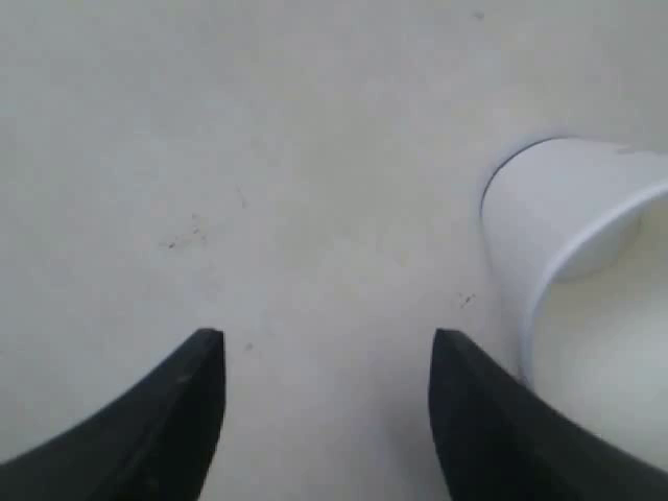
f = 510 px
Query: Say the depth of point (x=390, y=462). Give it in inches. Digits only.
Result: 9
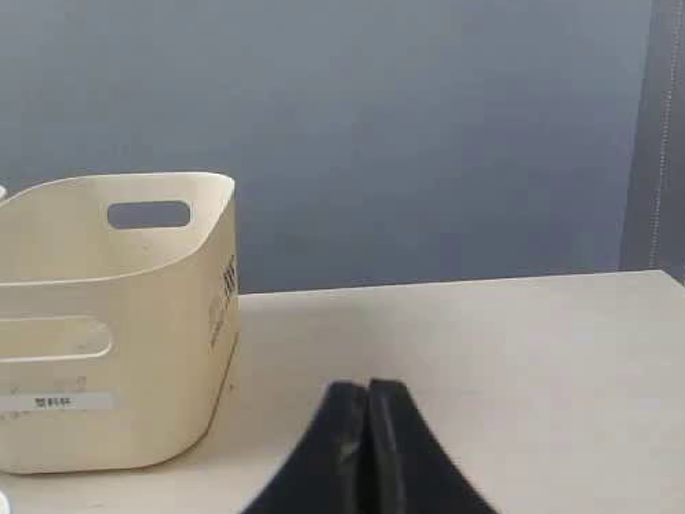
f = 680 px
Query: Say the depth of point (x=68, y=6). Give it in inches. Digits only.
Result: 34
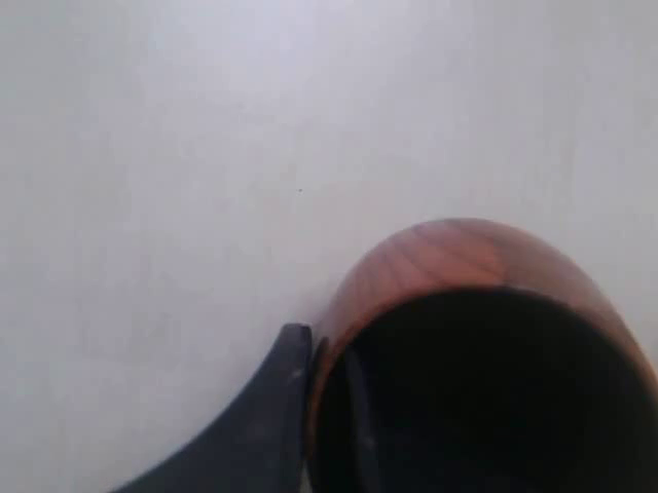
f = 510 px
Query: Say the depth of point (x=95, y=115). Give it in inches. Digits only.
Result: 6
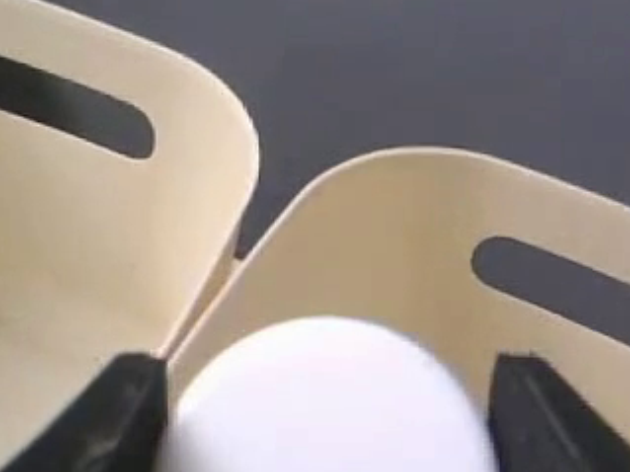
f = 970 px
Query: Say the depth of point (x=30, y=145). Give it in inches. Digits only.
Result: 14
